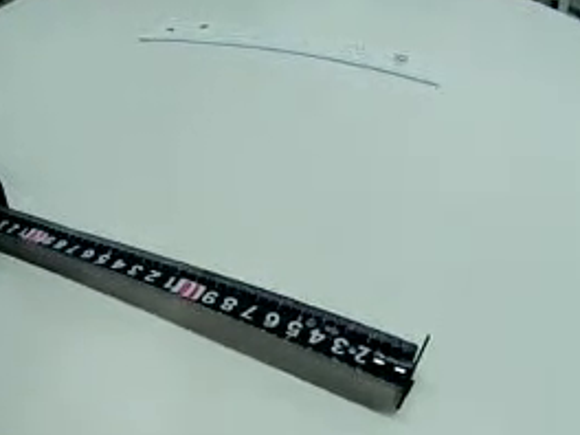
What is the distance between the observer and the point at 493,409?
0.18m

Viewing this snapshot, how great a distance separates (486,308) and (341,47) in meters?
0.30

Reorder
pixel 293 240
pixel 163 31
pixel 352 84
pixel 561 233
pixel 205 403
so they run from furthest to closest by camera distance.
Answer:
pixel 163 31 → pixel 352 84 → pixel 561 233 → pixel 293 240 → pixel 205 403

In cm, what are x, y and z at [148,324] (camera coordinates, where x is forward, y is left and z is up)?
(19.9, 6.4, -4.7)

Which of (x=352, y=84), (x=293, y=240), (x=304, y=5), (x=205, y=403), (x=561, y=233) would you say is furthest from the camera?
(x=304, y=5)

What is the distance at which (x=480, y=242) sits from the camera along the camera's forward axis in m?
0.25

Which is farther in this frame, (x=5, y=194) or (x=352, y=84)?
(x=352, y=84)

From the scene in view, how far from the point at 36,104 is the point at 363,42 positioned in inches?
12.26

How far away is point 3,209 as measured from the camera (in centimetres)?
24.4

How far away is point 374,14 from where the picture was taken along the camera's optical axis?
0.53 metres

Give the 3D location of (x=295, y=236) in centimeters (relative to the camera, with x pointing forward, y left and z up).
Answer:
(24.3, -0.3, -1.0)

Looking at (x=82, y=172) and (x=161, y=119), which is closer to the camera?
(x=82, y=172)

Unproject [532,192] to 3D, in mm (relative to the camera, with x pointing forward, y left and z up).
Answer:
(291, -166, 27)

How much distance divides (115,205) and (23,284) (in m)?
0.07

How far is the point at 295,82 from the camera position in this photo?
372 millimetres

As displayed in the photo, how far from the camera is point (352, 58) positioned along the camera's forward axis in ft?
1.36

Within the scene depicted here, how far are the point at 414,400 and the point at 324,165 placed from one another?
15.5 centimetres

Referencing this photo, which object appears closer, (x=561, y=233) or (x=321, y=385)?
(x=321, y=385)

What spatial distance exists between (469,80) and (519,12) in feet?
1.35

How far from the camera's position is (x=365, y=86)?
37.2 centimetres

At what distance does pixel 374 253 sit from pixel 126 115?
0.701ft

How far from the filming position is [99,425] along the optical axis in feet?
0.53

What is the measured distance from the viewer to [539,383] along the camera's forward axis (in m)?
0.19
